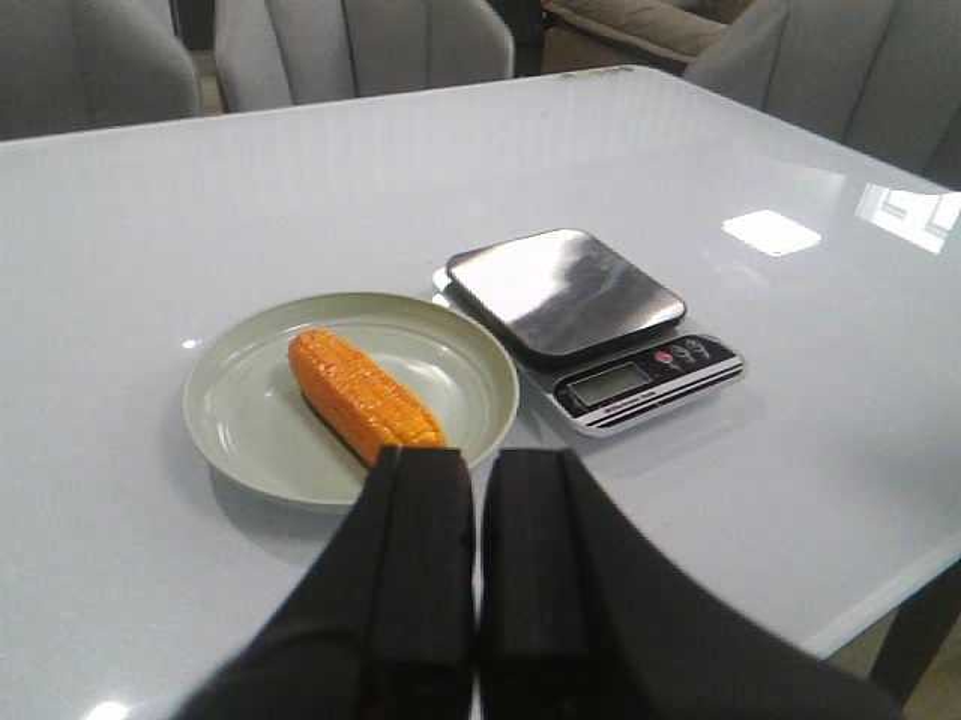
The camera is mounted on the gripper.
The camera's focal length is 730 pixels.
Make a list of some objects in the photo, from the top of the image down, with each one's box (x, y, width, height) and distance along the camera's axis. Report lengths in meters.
1. gray chair: [215, 0, 299, 111]; 1.112 m
2. gray chair: [685, 0, 276, 189]; 1.090 m
3. gray chair: [0, 0, 201, 140]; 0.988 m
4. digital kitchen scale: [443, 230, 302, 206]; 0.495 m
5. light green plate: [183, 292, 335, 218]; 0.447 m

